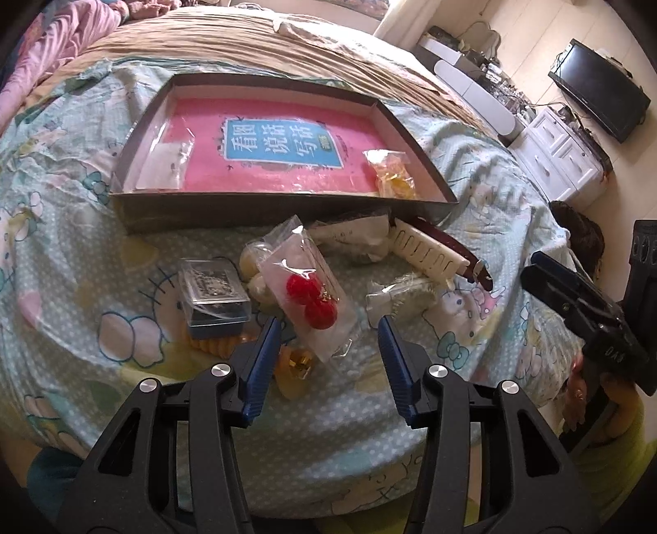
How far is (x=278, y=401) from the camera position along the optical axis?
12.5cm

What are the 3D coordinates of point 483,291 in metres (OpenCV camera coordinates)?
(0.162, 0.030, 0.228)

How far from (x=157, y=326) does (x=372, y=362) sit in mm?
137

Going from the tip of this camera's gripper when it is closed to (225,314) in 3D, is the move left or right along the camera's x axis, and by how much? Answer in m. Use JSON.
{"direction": "left", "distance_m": 0.049}

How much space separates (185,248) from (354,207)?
0.12 m

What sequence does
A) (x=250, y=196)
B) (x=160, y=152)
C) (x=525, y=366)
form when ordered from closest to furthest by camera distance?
(x=250, y=196) < (x=160, y=152) < (x=525, y=366)

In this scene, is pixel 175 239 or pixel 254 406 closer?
pixel 254 406

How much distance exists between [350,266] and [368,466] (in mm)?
145

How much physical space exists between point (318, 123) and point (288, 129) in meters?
0.06

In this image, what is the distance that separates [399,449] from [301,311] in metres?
0.12

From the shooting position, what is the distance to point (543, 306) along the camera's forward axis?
0.28 m

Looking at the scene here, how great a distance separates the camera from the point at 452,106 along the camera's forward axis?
25.53 inches

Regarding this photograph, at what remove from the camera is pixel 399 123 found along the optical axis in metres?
0.30

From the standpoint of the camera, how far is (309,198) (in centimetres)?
16.2

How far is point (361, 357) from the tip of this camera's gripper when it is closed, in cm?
4.4

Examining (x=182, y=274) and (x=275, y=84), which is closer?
(x=182, y=274)

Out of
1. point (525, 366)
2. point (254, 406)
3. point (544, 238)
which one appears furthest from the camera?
point (544, 238)

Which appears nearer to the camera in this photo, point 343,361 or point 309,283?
point 309,283

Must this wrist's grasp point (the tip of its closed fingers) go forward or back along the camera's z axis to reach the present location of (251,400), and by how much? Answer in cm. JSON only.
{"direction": "back", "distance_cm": 6.4}

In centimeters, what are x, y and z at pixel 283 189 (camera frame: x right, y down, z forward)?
(-3.8, -6.2, 20.7)

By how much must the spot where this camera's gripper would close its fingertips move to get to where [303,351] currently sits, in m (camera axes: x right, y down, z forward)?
(-0.013, 0.013, -0.002)

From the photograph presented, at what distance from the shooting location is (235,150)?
20.9 cm

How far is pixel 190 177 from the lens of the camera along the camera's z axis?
7.02 inches

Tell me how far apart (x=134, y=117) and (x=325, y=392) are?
0.34m

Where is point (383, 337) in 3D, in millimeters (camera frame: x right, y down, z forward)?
(24, 32, 103)

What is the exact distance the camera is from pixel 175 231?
5.99 inches

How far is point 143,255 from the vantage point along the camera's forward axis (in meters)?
0.14
